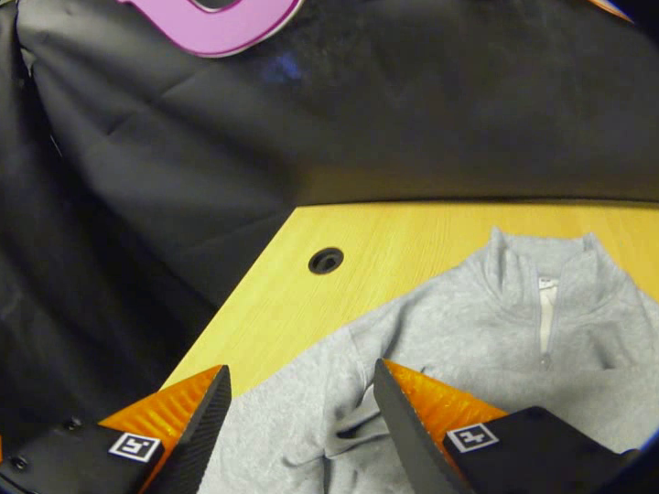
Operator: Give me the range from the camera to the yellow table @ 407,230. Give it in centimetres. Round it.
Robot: Maybe 44 centimetres.
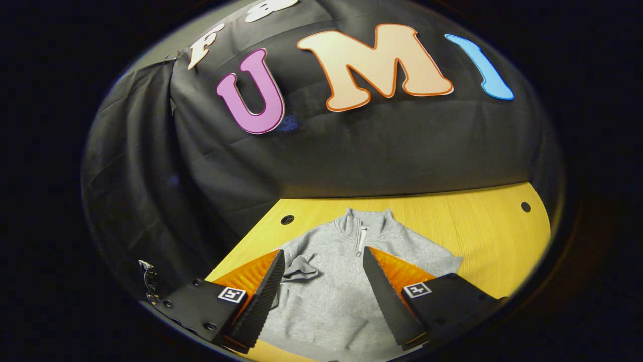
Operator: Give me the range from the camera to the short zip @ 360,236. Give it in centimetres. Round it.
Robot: Maybe 41 centimetres.
